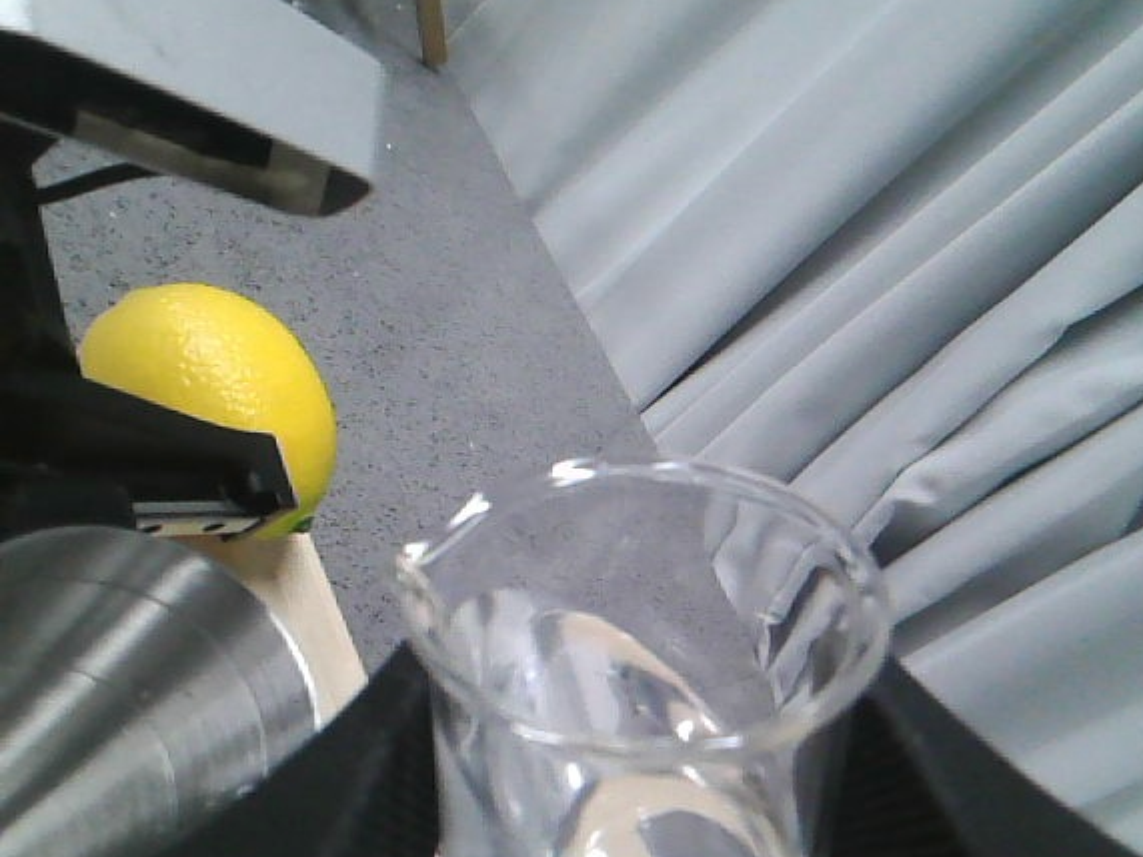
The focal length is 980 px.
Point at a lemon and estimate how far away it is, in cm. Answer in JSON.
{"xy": [193, 347], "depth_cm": 28.1}
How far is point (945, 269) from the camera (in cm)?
55.9
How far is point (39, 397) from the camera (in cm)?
15.1
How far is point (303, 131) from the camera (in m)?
0.136
